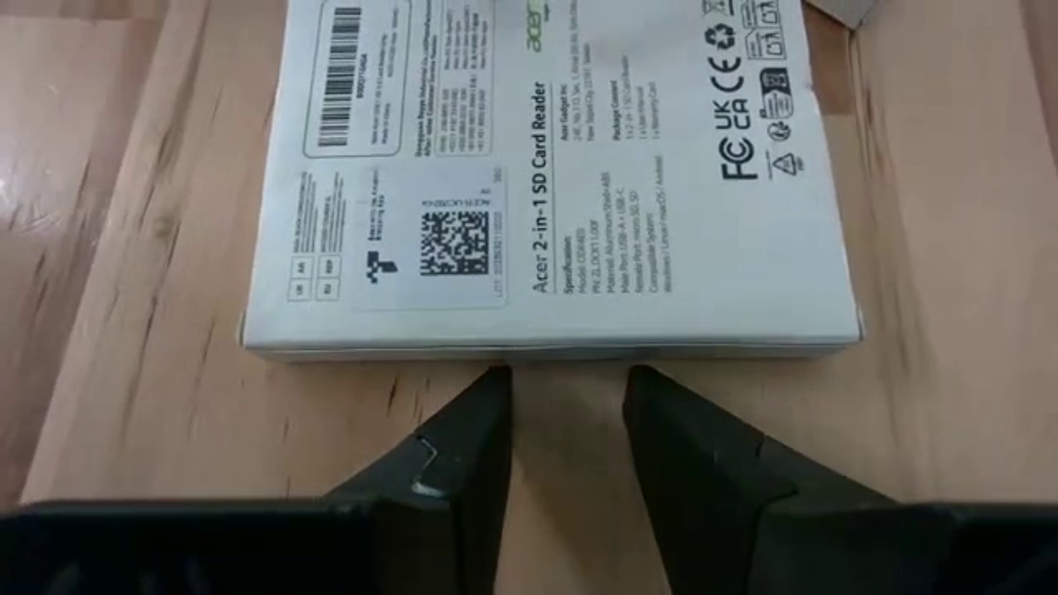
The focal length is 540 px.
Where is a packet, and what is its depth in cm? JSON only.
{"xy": [554, 174], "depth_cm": 10.3}
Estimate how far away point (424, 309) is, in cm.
9.7
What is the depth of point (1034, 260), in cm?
11.7
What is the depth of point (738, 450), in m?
0.070
